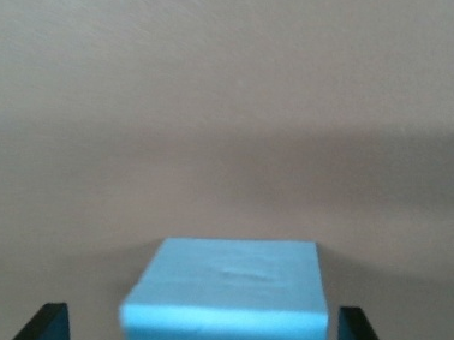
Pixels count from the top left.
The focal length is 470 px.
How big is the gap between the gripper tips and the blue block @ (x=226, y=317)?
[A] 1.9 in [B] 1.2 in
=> [B]
